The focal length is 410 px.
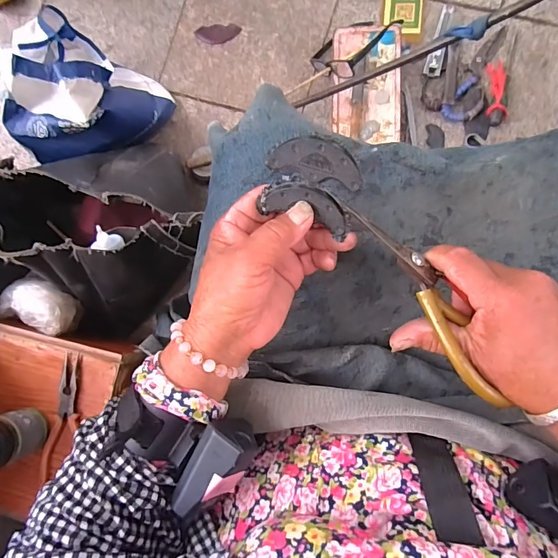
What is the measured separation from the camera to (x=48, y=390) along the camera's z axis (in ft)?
1.855

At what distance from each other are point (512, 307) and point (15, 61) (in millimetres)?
671

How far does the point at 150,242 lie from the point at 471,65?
61.9 cm

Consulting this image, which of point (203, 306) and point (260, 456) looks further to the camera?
point (260, 456)

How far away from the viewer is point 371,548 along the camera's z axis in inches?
8.41

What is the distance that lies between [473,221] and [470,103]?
0.489 metres

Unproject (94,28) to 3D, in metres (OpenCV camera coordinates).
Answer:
(-0.352, -0.480, 0.792)

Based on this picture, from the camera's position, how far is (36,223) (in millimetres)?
639

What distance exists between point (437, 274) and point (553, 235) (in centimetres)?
10.9

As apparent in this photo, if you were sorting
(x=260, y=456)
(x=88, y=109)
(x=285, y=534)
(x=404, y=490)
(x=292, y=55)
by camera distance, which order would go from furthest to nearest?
(x=292, y=55) → (x=88, y=109) → (x=260, y=456) → (x=404, y=490) → (x=285, y=534)

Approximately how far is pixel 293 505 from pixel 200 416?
0.086 meters

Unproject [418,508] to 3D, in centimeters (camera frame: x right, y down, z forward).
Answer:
(8.4, 13.8, 24.8)

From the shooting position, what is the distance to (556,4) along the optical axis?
2.314ft

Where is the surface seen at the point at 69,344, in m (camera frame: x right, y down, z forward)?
(-0.295, 0.092, 0.584)

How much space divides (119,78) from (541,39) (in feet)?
2.361

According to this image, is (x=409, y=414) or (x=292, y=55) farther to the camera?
(x=292, y=55)

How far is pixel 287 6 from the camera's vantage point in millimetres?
766

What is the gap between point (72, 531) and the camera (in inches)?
10.13

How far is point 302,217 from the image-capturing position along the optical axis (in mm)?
267

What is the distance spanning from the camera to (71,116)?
22.41 inches

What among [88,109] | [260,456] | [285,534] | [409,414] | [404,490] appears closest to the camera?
[285,534]

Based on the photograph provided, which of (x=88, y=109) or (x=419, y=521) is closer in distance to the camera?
(x=419, y=521)

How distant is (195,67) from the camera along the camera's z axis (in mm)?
773
